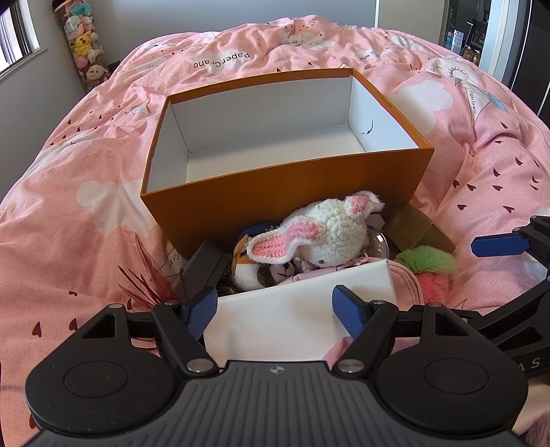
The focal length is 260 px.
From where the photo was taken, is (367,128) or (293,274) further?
(367,128)

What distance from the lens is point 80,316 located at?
173 mm

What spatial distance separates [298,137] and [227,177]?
25.0 cm

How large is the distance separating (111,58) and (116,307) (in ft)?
8.19

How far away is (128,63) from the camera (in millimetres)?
770

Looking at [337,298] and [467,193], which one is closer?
[337,298]

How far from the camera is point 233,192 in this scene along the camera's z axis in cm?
22.1

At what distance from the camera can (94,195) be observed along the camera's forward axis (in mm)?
284

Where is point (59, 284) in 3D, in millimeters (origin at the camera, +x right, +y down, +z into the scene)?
(-217, 54, 183)

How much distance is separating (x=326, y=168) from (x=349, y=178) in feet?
0.10

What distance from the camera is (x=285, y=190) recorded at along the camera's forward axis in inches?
9.14

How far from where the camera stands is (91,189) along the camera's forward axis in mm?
290

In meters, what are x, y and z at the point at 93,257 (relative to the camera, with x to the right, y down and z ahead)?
(-0.208, 0.031, 0.237)

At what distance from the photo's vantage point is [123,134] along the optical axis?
0.41 metres

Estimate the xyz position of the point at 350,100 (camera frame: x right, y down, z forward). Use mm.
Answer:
(127, -221, 386)

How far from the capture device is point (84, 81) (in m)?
1.42

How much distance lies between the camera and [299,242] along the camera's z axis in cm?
18.6

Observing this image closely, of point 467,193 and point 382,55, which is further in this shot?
point 382,55

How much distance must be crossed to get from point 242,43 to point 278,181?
2.315 ft

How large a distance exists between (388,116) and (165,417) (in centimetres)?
36.2

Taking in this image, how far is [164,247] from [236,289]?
0.10 metres

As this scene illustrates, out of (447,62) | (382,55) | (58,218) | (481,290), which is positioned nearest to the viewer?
(481,290)

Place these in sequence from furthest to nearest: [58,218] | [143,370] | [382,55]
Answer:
1. [382,55]
2. [58,218]
3. [143,370]
